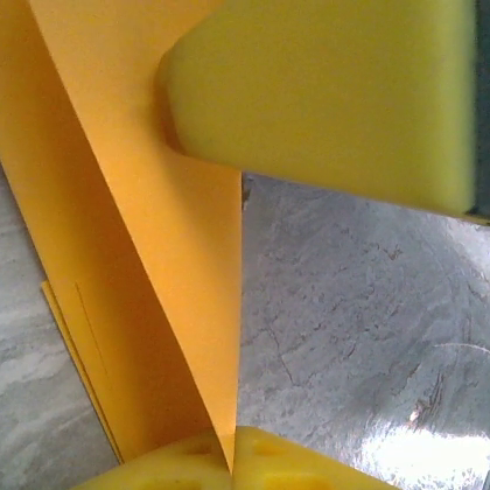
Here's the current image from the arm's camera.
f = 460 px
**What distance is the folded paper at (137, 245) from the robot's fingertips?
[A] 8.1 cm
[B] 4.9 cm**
B

